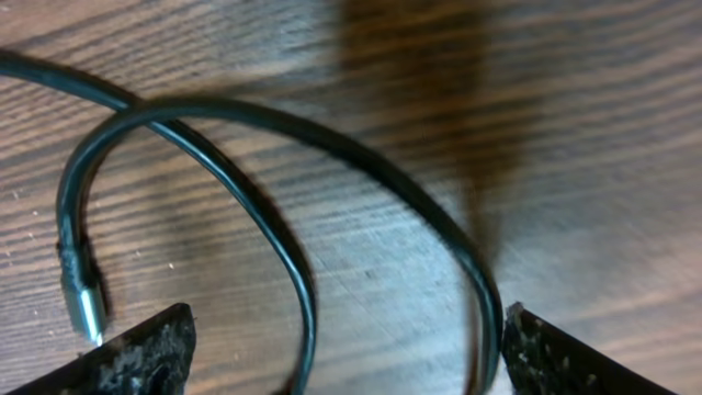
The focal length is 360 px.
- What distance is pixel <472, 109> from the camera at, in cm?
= 8.0
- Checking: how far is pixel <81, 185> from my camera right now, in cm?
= 9.6
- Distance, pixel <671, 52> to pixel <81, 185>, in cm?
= 14.3
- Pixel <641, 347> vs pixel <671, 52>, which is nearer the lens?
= pixel <671, 52>
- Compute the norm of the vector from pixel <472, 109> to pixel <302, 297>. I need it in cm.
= 7.3
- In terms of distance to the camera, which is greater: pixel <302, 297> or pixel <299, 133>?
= pixel <302, 297>
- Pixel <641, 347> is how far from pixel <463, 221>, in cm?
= 8.0
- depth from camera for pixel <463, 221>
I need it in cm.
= 9.5
